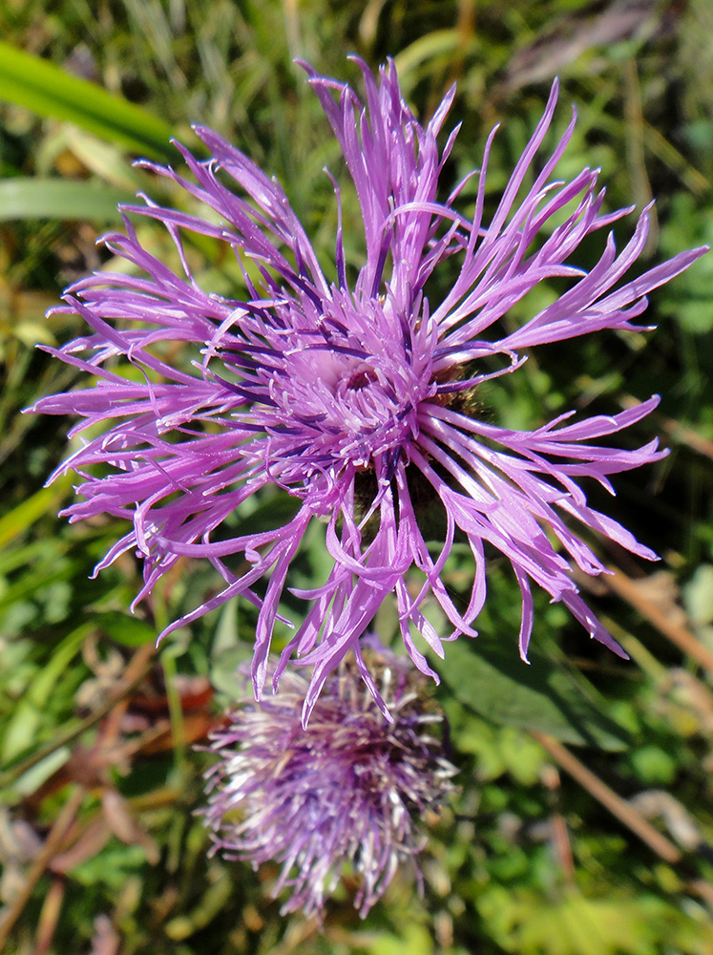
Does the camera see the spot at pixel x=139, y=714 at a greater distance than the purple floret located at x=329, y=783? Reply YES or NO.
YES
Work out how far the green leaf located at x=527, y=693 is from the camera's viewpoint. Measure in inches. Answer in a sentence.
The image puts the green leaf located at x=527, y=693 at a depth of 3.5 inches.
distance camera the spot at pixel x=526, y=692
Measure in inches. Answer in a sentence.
The z-distance from the camera to the spot at pixel x=526, y=692 is 3.5 inches.
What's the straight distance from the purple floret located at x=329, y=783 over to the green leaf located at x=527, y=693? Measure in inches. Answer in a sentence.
The distance from the purple floret located at x=329, y=783 to the green leaf located at x=527, y=693 is 0.9 inches.
